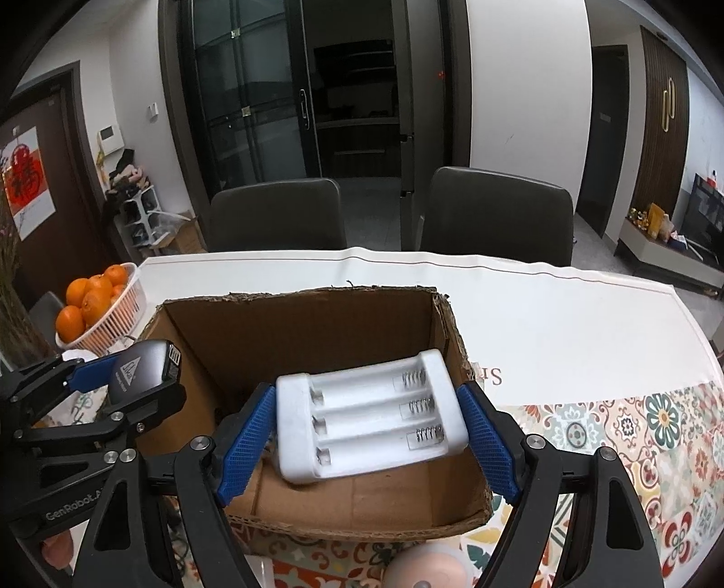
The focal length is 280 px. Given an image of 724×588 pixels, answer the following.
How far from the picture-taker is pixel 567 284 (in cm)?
40.2

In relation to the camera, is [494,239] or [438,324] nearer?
[438,324]

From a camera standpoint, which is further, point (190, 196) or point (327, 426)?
point (190, 196)

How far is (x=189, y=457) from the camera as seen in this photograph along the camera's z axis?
0.206 ft

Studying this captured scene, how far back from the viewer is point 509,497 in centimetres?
5.9

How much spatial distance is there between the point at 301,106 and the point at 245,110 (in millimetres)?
332

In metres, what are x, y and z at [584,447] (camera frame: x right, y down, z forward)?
(0.236, 0.147, 0.206)

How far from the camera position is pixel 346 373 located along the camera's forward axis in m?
0.122

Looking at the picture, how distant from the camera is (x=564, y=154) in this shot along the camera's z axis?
2.888 ft

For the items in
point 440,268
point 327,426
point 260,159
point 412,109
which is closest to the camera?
point 327,426

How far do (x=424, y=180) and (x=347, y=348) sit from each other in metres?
1.393

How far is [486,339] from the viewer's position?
0.335 m

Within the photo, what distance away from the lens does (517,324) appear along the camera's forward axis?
1.142 feet

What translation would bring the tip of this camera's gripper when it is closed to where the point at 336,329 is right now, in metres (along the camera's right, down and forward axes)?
(-0.022, -0.023, 0.073)

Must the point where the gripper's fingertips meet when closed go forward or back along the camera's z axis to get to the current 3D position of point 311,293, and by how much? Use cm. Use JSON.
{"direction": "forward", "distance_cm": 5.5}

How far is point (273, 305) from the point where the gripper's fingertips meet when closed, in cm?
9.7

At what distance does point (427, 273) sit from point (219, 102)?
1514mm

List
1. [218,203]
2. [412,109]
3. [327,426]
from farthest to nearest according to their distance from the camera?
[412,109] > [218,203] > [327,426]

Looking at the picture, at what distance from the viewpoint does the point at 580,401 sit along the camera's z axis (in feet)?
0.808

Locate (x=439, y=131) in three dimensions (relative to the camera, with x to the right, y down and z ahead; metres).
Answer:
(0.362, -0.892, 1.139)

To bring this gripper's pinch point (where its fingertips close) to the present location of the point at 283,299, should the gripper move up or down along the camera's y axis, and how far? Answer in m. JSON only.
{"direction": "up", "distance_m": 0.045}

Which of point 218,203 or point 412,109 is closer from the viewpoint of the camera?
point 218,203

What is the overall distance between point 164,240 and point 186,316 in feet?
5.267

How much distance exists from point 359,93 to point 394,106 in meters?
0.413

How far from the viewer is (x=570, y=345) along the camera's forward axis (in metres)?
0.307

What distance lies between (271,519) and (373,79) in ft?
11.091

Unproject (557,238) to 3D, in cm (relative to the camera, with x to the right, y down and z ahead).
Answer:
(45.7, -17.5, 53.6)
